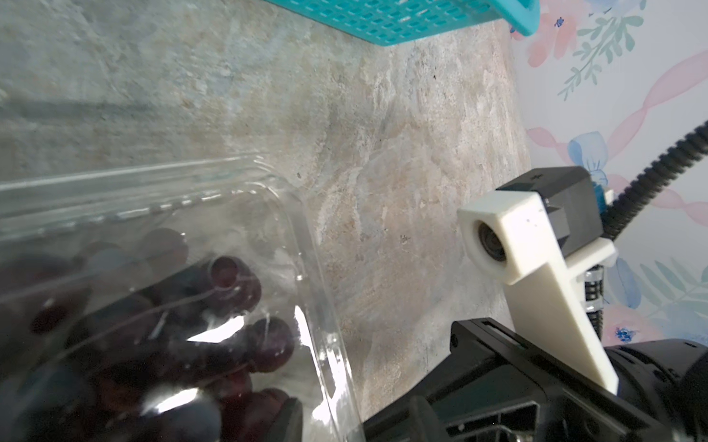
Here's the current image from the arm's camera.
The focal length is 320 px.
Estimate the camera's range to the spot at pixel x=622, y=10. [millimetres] About 454 mm.
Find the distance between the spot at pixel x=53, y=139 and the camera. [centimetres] About 12.0 cm.
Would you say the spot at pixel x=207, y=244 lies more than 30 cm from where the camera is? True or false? False.
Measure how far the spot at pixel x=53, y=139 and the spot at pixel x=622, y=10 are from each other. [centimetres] About 64.1 cm.
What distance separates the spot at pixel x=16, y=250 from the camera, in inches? About 4.3 in.
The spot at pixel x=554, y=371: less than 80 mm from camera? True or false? False.
